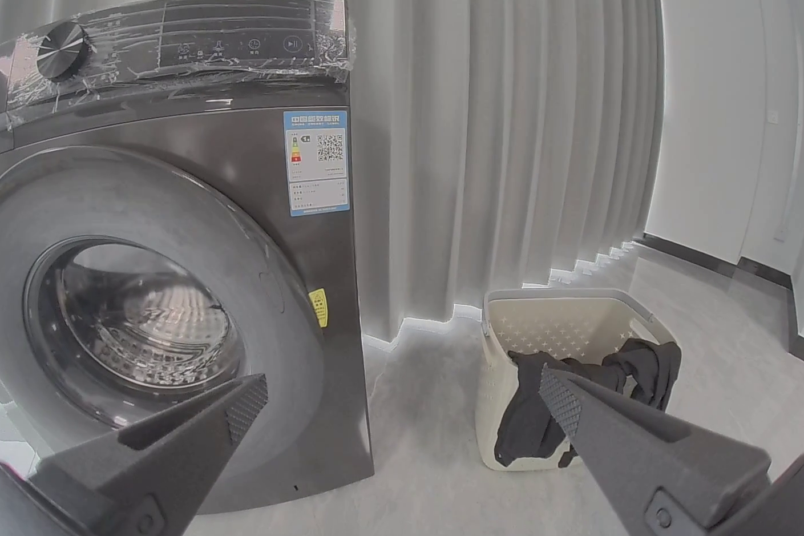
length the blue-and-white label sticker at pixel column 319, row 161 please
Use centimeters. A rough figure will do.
11 cm
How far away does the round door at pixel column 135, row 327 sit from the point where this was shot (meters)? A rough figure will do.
0.35 m
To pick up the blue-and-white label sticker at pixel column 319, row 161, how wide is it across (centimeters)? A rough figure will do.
7 cm
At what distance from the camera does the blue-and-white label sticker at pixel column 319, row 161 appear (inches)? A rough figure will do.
12 in
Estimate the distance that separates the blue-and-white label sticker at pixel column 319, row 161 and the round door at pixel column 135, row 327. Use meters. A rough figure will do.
0.39 m
